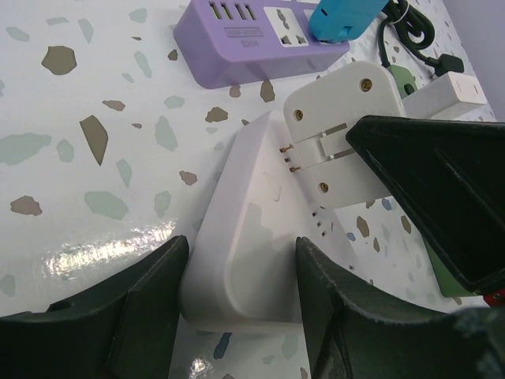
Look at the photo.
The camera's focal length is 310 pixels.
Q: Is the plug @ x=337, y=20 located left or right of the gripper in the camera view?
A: right
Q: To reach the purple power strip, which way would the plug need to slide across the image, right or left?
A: left
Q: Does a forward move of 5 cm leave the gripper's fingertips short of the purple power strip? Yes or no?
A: Yes.
